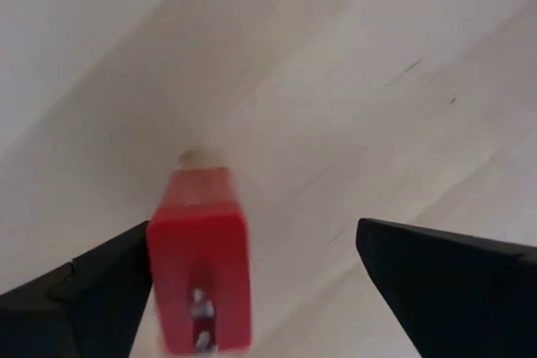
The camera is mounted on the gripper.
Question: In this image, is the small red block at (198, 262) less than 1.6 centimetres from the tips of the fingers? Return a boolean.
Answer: false

